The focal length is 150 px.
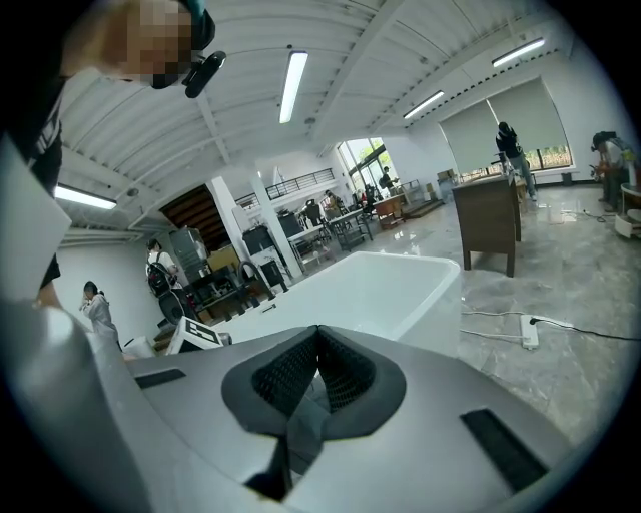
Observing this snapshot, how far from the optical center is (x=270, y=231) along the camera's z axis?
3.355 meters

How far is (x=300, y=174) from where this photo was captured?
15.872 ft

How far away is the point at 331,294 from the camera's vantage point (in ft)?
3.175

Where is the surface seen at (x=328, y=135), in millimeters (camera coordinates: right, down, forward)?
(163, -2899, 3170)

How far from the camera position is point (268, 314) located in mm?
843

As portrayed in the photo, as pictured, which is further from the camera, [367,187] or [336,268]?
[367,187]

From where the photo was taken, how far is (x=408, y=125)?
366.6 cm

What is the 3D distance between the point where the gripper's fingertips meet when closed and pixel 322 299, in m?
0.873

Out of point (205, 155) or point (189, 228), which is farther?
point (189, 228)

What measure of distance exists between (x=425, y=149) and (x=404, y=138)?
81.9 centimetres

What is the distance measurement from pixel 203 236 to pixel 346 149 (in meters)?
5.281

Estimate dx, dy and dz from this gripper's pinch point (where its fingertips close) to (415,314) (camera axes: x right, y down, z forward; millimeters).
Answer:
(256, 108, 244)

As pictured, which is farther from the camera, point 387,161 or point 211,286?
point 387,161

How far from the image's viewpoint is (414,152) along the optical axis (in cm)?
395.0

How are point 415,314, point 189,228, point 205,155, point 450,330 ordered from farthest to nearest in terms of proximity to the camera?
1. point 189,228
2. point 205,155
3. point 450,330
4. point 415,314

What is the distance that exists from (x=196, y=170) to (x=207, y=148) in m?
0.579

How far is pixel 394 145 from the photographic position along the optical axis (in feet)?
14.147

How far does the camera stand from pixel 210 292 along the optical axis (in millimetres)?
2654

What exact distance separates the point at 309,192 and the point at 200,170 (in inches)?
130.85

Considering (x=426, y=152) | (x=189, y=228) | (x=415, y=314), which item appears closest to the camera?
(x=415, y=314)

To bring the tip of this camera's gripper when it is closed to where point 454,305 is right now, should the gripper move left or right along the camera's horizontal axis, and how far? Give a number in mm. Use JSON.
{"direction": "right", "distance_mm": 472}

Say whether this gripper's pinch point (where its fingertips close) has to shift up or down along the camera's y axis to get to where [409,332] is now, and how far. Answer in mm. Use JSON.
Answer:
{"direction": "down", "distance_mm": 144}

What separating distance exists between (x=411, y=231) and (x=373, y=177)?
2833mm

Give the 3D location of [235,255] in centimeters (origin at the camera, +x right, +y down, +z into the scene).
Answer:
(-176.2, 4.8, 288.1)

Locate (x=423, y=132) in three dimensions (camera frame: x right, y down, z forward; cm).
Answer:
(313.7, -373.2, 339.1)

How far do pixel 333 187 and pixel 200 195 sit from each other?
408.0 cm

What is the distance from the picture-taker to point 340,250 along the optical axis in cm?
362.7
